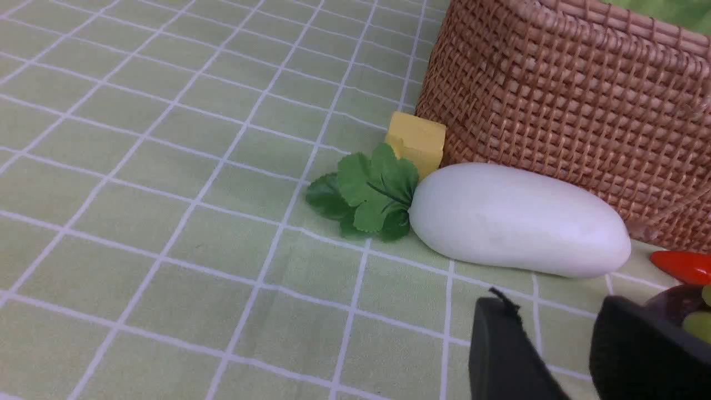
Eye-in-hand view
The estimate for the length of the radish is 0.114 m.
